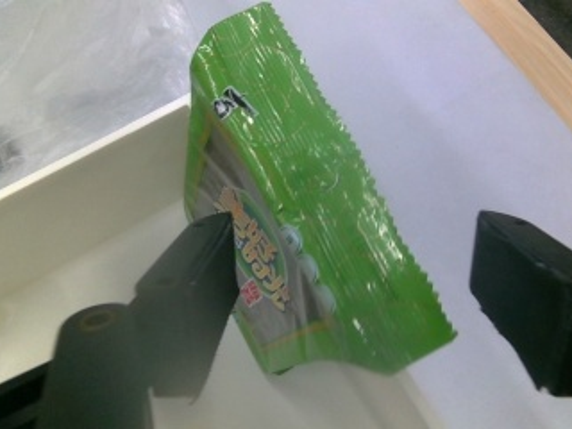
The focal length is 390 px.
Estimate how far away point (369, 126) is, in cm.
26.3
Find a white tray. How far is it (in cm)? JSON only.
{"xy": [58, 233], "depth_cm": 20.0}
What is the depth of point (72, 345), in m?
0.061
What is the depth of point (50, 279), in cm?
22.6
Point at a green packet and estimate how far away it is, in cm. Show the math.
Pixel: (297, 206)
Opposite edges: (195, 51), (370, 369)
Span in pixels = √((370 - 195)² + (369 - 51)²) = 363 px
Actual span ≈ 11.2 cm
Distance from the camera = focal length · actual span / span in pixels = 390 · 11.2 / 363 = 12.0 cm
